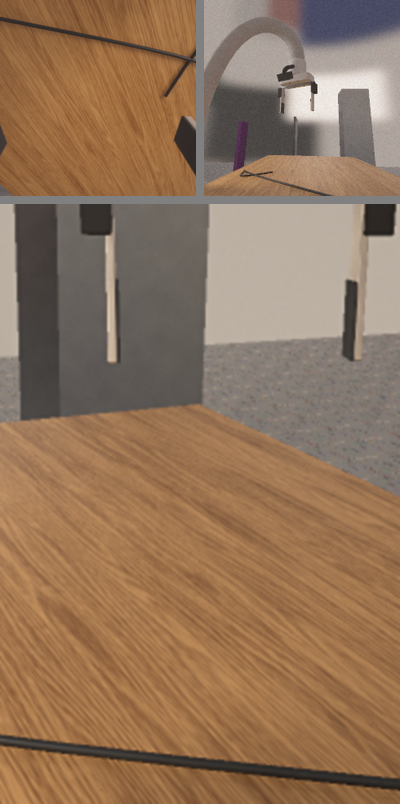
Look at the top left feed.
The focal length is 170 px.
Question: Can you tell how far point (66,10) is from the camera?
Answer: 10.7in.

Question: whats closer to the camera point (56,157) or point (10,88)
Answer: Point (10,88).

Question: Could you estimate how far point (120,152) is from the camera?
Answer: 15.9in.

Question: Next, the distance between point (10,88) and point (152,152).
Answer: 13.5in.

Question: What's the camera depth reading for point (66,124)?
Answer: 14.4in.

